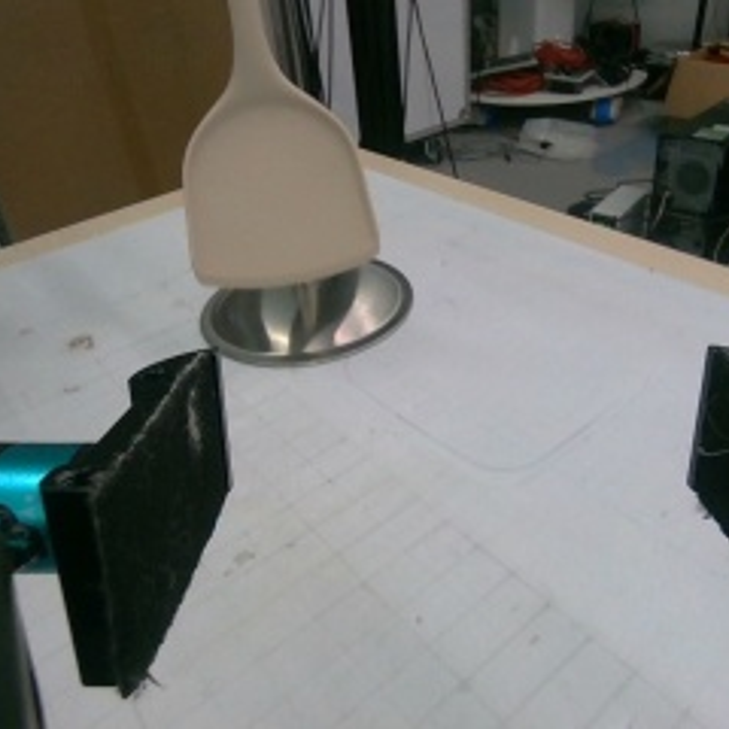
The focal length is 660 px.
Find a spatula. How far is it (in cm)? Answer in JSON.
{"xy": [280, 229], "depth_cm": 36.9}
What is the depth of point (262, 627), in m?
0.26
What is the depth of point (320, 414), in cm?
36.6
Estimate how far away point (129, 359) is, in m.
0.43
